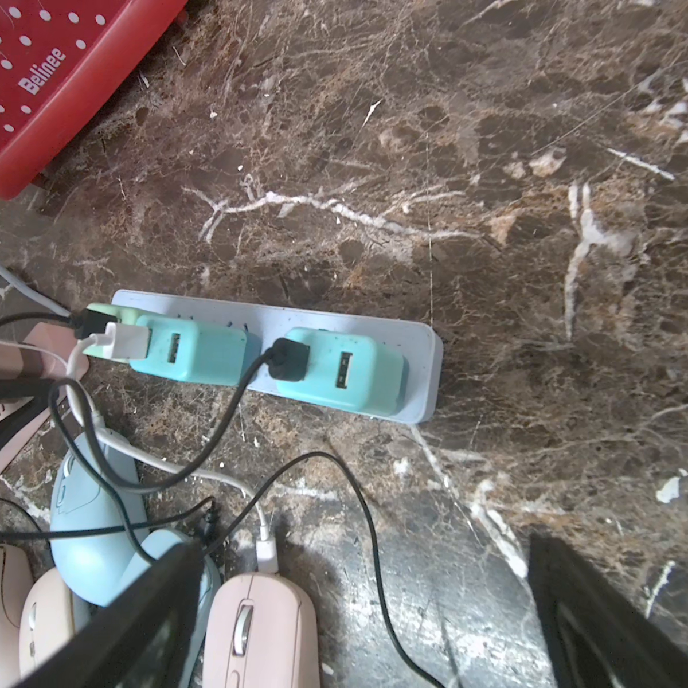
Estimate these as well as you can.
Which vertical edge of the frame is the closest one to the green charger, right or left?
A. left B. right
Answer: A
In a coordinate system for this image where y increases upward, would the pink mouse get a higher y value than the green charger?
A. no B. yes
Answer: A
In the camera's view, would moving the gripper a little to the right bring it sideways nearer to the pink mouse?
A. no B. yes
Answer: A
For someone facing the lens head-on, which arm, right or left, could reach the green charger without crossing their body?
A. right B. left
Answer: A
